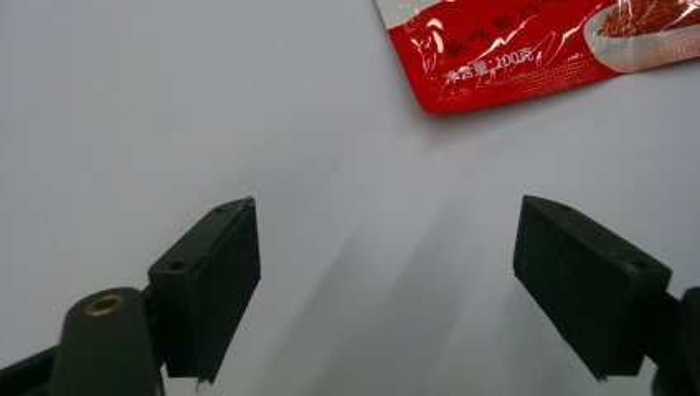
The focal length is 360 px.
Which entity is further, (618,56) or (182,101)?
(182,101)

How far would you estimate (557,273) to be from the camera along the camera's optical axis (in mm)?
83

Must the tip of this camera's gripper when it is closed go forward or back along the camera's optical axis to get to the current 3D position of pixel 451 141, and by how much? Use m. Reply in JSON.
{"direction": "forward", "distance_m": 0.039}

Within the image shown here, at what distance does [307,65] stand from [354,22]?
0.123ft

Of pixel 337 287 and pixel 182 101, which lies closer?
pixel 337 287

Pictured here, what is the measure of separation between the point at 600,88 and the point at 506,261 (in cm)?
9.0

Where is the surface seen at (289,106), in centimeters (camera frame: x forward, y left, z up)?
(17.7, 3.0, 4.5)

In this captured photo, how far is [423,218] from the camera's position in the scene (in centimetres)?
13.9

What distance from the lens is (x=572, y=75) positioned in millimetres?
149

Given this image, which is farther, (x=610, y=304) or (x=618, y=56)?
(x=618, y=56)

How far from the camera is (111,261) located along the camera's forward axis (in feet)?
0.502

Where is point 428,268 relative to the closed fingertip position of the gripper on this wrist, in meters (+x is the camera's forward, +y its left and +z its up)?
(0.017, -0.019, -0.018)

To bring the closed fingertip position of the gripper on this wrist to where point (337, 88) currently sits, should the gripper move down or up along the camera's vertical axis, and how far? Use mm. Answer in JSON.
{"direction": "up", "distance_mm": 62}

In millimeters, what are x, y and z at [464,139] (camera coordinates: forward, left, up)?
(152, -48, 25)

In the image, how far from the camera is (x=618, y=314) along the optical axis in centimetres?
6.6

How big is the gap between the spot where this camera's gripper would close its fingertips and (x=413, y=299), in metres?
0.033

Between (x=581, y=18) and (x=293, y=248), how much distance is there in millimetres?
155

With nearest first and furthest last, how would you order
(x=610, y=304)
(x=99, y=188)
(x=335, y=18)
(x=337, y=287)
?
(x=610, y=304) → (x=337, y=287) → (x=99, y=188) → (x=335, y=18)

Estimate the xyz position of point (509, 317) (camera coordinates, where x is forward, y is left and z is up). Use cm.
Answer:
(11.8, -5.3, -4.0)

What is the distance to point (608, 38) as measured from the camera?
14.9 cm

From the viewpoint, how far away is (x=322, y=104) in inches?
6.83

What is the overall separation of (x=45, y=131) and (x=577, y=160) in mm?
267

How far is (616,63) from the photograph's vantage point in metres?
0.150

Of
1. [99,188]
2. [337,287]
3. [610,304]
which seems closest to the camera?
[610,304]

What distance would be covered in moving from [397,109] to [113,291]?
13.1 centimetres

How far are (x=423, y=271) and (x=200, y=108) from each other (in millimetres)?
140

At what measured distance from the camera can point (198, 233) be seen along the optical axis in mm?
79
